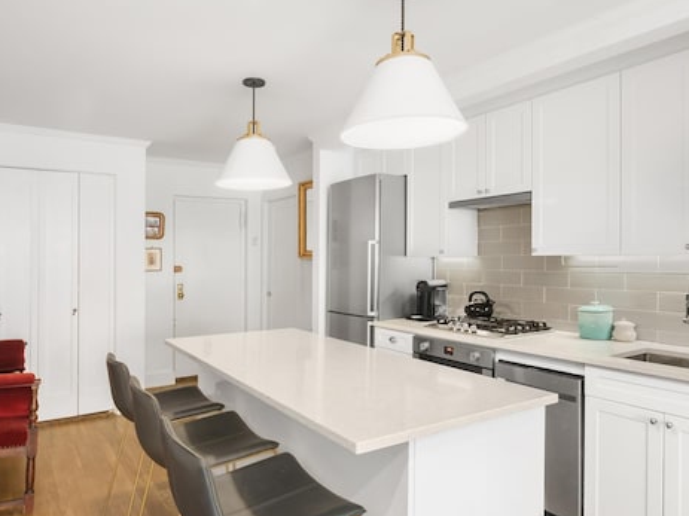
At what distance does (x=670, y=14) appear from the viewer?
225 cm

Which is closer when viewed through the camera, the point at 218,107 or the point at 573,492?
the point at 573,492

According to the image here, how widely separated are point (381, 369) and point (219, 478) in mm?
795

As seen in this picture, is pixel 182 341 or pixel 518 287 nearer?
pixel 182 341

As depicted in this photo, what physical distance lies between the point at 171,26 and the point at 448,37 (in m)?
1.36

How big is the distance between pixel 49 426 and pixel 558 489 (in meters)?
3.76

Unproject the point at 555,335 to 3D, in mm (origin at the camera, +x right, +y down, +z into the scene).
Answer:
(1237, 462, 3053)

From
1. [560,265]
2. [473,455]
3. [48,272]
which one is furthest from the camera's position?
[48,272]

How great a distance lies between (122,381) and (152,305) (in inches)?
131

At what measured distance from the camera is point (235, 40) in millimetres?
2519

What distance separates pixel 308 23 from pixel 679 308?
233 centimetres

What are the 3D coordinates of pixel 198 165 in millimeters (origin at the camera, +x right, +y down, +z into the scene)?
(-1634, -1027, 5429)

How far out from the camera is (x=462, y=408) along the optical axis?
154cm

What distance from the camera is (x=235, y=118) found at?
12.6ft

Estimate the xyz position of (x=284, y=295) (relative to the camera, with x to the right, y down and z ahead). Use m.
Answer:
(-0.67, 0.42, 5.48)

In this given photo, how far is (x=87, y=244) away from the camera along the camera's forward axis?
13.6 feet

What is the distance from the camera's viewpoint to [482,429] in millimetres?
1579

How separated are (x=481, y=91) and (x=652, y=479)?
2116mm

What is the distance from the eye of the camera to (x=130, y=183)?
440 cm

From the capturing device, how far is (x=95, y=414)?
4151 millimetres

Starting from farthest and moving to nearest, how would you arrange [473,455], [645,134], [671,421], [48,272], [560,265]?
[48,272]
[560,265]
[645,134]
[671,421]
[473,455]

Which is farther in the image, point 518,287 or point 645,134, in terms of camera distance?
point 518,287

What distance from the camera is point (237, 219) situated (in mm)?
5708
